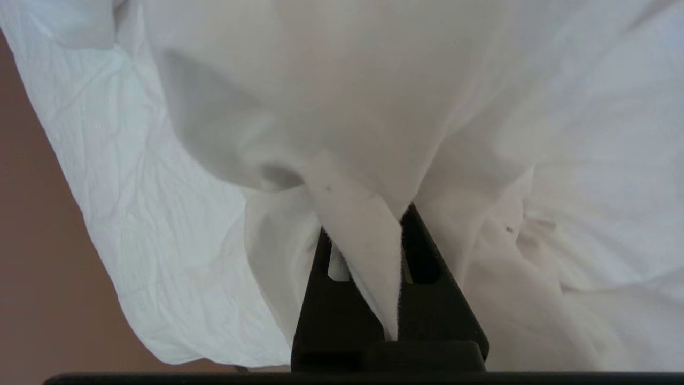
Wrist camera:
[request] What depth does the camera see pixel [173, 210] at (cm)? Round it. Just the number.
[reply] 43
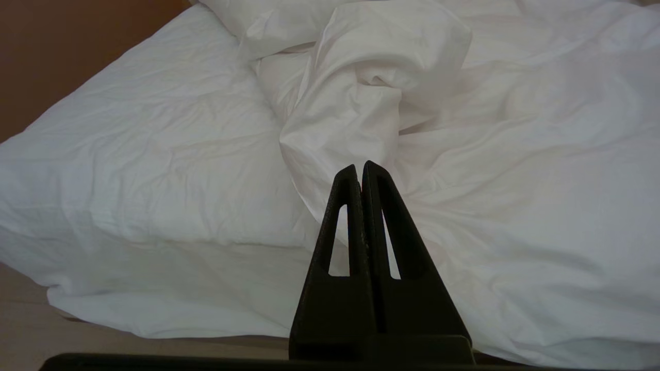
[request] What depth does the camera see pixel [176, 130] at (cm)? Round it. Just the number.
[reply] 59
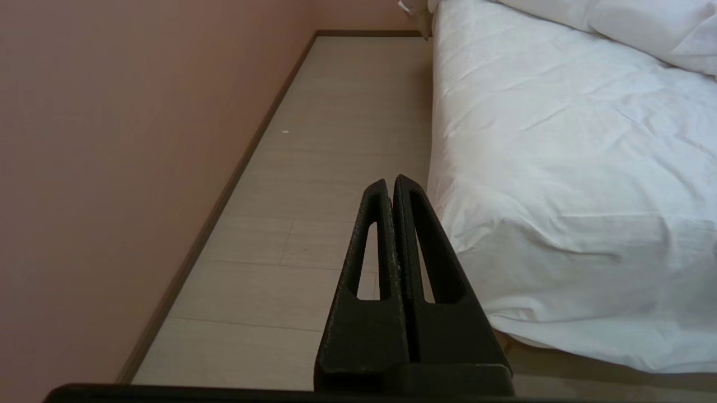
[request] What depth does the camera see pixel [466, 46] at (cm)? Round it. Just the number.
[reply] 85
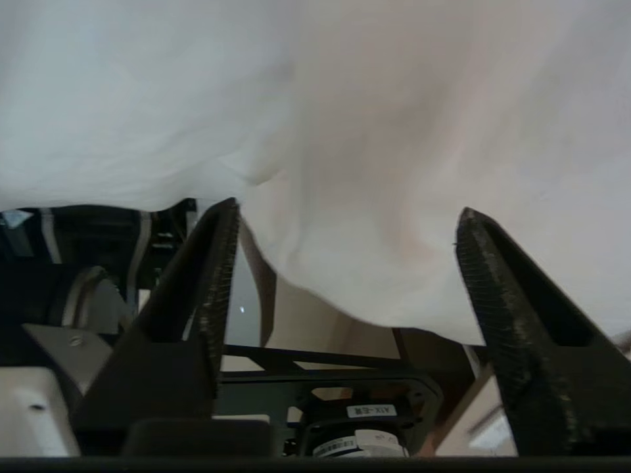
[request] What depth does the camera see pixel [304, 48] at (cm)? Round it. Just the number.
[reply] 17
